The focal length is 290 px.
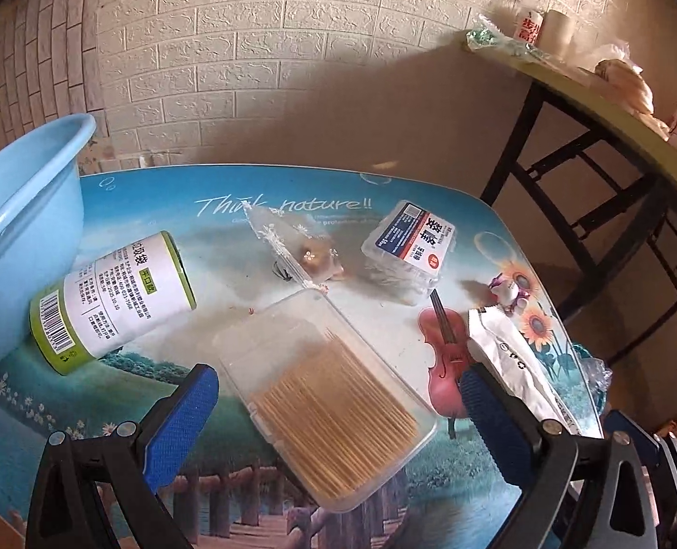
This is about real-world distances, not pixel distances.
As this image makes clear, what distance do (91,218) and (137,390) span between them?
187mm

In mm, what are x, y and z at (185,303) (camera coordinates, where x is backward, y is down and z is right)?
(-131, 14, -76)

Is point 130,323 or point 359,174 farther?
point 359,174

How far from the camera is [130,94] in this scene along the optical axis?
1.600 ft

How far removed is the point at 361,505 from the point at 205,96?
2.492ft

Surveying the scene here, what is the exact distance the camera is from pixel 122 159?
62.6cm

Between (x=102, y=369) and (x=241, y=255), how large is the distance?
119mm

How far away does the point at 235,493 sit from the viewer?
95 mm

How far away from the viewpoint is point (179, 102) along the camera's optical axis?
1.772 ft

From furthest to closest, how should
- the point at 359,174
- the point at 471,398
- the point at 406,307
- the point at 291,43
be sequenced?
the point at 291,43 → the point at 359,174 → the point at 406,307 → the point at 471,398

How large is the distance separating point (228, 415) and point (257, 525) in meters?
0.055

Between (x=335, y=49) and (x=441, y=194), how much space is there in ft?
1.500

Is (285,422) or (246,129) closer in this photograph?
(285,422)

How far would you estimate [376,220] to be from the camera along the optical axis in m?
0.241

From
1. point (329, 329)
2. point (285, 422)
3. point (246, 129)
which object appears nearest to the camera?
point (285, 422)

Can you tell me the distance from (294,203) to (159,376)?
0.172 meters

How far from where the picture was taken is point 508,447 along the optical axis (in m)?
0.064

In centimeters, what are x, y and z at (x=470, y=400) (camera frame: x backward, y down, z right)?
(-9.5, 4.7, 5.0)

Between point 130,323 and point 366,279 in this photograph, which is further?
point 366,279

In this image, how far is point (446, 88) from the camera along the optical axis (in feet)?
1.810

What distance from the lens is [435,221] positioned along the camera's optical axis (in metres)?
0.210

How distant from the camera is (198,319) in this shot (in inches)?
5.97

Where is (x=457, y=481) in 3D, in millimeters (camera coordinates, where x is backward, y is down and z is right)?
(-109, 103, 59)
